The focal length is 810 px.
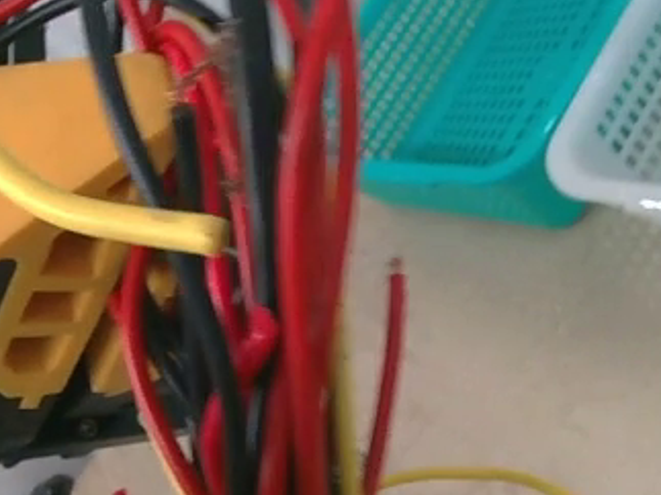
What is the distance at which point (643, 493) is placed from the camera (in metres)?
0.425

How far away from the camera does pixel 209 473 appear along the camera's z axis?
0.109 meters

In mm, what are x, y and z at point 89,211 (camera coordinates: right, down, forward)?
(-28, -4, 91)

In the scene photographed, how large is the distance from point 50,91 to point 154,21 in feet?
0.071

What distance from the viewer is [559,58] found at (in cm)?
66.3

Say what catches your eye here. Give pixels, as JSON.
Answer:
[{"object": "cables", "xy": [262, 397]}]

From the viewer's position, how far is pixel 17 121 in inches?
4.78

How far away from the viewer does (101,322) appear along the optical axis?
0.148 metres

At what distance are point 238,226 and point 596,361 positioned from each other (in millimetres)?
427

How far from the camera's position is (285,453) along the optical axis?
10.4cm

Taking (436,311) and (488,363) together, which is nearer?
(488,363)

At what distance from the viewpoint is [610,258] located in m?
0.526

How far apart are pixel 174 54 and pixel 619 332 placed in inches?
16.57

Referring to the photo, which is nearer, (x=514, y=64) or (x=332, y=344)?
(x=332, y=344)

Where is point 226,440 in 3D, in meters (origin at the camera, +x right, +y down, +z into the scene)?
(-0.014, 0.025, 0.104)

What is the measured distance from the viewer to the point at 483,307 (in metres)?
0.566

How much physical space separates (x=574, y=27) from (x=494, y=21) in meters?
0.091

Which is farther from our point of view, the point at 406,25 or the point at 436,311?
the point at 406,25
